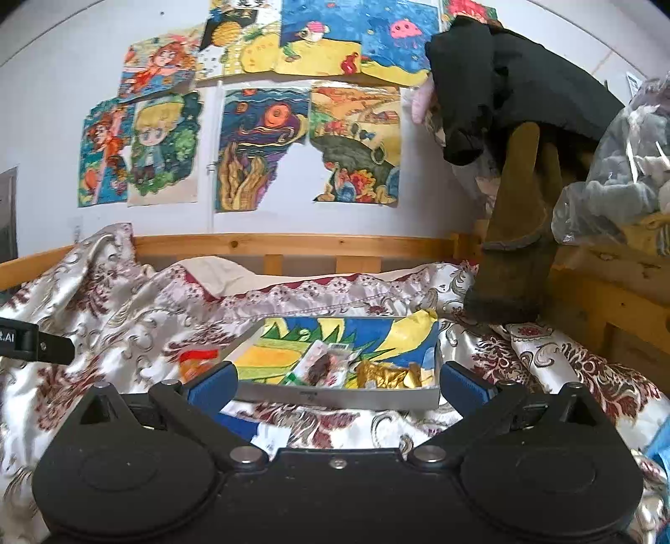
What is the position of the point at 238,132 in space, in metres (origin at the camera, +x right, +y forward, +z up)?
(-0.294, 0.806, 0.460)

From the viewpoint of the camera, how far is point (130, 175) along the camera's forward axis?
805mm

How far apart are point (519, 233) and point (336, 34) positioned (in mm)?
816

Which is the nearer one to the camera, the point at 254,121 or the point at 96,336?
the point at 96,336

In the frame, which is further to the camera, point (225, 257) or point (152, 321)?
point (225, 257)

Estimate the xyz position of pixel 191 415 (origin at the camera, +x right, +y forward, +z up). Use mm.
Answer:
(-37, 68, -32)

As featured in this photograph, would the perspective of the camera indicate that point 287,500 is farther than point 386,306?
No

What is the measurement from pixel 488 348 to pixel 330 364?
0.847 ft

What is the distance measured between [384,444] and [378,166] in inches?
29.44

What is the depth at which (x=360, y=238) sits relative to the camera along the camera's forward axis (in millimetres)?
838

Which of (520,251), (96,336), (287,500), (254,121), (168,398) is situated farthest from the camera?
(254,121)

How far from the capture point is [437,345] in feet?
1.580

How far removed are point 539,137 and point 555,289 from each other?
277 millimetres

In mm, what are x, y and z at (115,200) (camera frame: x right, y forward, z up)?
(-743, 818, 294)

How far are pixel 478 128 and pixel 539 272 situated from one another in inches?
10.76

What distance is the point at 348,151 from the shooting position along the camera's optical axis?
840 mm

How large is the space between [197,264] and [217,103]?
49.4 cm

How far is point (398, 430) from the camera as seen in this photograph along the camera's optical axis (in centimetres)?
35.1

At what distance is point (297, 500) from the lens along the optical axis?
1.74 inches

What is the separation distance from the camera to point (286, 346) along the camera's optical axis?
605 millimetres

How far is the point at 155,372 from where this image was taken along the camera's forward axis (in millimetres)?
480

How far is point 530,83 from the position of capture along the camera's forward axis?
1.253ft

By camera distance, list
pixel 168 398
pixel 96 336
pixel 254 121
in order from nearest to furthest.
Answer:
pixel 168 398 → pixel 96 336 → pixel 254 121
